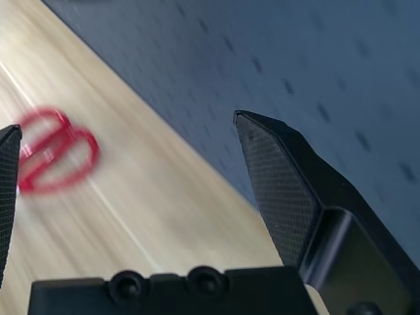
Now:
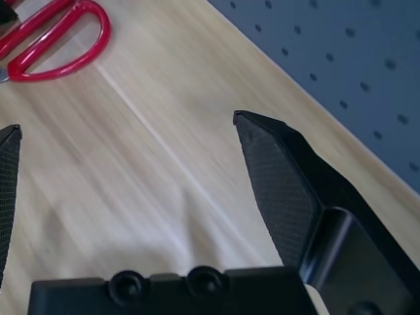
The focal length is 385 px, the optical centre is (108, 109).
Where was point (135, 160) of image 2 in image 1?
hidden
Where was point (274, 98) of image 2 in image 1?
[238, 222]
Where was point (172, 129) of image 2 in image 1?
[157, 246]
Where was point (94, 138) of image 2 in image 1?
[92, 252]
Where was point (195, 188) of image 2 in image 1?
hidden
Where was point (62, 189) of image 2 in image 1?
hidden
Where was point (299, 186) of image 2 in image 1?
on the gripper
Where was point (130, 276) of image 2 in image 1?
on the gripper
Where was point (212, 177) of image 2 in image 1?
hidden
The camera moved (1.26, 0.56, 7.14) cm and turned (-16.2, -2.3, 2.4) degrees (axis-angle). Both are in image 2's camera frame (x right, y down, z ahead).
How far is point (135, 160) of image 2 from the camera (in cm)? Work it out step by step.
In image 1: hidden, so can't triangulate
Depth ≈ 25.2 cm
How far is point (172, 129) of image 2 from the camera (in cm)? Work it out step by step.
In image 1: (157, 246)
Lens distortion: small
Corrected for the turn = (157, 246) rotated by (16.2, 2.3, -2.4) degrees = (173, 130)
Shift in x = 173 - 172 = 1 px, too small to triangulate
Depth ≈ 25.9 cm
